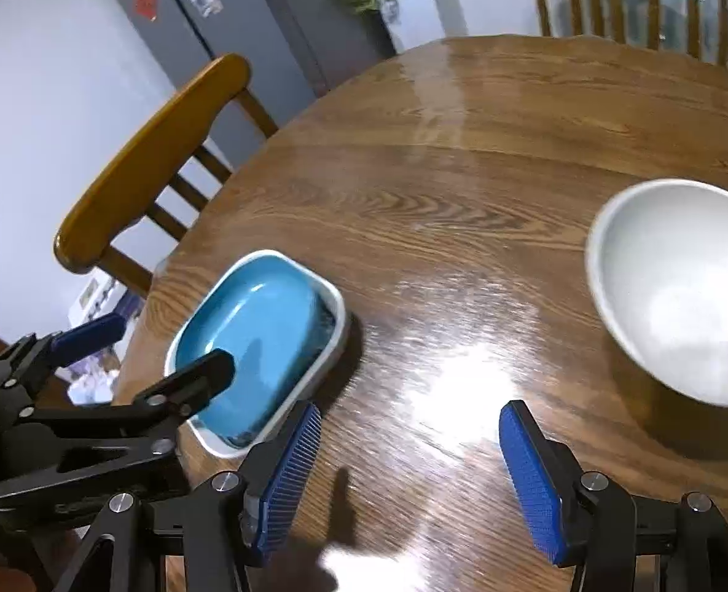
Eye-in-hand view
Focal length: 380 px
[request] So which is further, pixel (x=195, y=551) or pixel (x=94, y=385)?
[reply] pixel (x=94, y=385)
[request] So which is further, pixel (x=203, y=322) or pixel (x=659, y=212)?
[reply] pixel (x=203, y=322)
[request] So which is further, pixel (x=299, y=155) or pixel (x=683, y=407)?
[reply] pixel (x=299, y=155)
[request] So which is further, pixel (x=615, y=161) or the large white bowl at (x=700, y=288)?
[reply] pixel (x=615, y=161)
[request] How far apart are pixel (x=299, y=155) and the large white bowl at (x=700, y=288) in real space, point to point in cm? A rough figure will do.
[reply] 43cm
